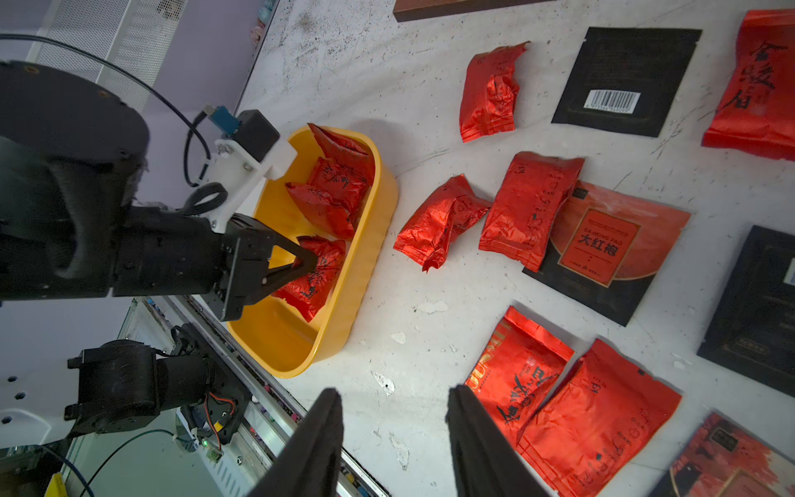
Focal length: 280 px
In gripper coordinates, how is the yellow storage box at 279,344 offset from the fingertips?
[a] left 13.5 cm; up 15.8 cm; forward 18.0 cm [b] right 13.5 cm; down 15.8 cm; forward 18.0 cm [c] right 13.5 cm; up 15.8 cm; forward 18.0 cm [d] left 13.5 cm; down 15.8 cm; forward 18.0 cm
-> d
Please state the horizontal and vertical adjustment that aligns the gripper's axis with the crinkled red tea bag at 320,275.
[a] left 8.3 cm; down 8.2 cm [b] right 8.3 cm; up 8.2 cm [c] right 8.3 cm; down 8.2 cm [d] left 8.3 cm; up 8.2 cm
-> a
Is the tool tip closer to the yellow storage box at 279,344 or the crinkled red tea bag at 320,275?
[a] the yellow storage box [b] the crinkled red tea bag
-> b
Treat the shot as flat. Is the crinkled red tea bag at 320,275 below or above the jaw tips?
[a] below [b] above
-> b
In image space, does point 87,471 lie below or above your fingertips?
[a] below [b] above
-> a
